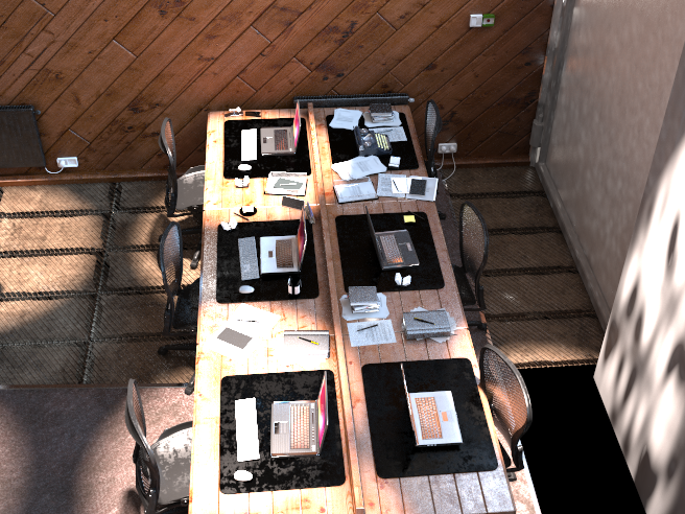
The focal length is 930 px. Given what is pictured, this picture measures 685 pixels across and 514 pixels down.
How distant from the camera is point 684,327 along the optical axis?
196 inches

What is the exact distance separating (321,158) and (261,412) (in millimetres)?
2625

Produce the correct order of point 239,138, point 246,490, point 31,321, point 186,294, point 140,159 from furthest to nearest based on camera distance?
point 140,159, point 239,138, point 31,321, point 186,294, point 246,490

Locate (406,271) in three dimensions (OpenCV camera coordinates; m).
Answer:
(0.44, 0.10, 6.40)

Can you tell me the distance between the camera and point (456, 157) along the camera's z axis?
8603mm

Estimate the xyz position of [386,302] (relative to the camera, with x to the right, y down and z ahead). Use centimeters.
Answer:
(30, 30, 618)

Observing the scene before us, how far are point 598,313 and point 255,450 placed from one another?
3166 millimetres

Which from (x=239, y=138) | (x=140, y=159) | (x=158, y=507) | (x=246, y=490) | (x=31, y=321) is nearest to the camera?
(x=246, y=490)

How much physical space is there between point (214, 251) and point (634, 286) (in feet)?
9.34

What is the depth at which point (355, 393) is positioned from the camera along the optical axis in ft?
18.3

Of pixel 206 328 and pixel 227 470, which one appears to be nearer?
pixel 227 470

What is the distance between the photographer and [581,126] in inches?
294

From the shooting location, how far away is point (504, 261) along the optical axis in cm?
763

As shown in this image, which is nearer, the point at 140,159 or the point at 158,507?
the point at 158,507

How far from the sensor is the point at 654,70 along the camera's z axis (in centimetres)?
598

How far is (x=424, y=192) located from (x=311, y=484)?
108 inches

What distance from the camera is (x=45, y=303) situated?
720cm

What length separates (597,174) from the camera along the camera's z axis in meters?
7.14

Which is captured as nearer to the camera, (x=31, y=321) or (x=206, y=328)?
(x=206, y=328)

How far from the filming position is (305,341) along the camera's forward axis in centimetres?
583

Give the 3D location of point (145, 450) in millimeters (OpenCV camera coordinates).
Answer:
(-1036, 1019, 4927)

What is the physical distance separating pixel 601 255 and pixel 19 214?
4.89 meters

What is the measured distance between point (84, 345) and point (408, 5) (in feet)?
12.2
